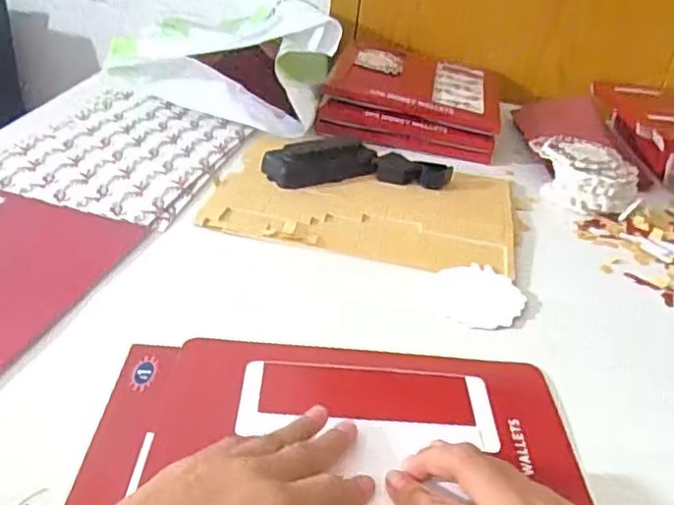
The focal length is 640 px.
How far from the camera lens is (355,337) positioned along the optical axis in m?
0.428

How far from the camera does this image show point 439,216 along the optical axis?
558mm

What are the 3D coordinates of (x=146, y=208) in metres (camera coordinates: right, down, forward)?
(-0.157, -0.036, 0.527)

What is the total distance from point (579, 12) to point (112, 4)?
65.7 centimetres

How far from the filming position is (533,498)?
0.927 feet

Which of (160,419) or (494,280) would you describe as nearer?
(160,419)

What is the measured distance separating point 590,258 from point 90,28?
31.34 inches

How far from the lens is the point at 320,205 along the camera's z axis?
21.64 inches

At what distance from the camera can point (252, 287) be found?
1.519 ft

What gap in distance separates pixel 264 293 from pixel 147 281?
0.271 ft

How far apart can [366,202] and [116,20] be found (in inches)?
23.52

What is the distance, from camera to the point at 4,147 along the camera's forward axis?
1.937ft

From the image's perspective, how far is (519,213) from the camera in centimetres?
59.3

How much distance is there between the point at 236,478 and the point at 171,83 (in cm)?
50.0

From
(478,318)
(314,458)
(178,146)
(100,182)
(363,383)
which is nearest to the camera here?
(314,458)

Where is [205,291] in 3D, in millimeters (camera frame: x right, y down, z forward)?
(-93, 28, 454)

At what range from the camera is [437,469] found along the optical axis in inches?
12.13

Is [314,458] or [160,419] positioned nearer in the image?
[314,458]

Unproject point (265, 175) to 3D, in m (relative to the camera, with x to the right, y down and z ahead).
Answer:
(-0.065, -0.070, 0.583)

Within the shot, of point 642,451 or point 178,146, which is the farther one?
point 178,146

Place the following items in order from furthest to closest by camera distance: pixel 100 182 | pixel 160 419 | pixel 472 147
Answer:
pixel 472 147 > pixel 100 182 > pixel 160 419

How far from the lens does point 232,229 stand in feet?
1.702

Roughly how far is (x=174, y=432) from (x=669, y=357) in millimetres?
328
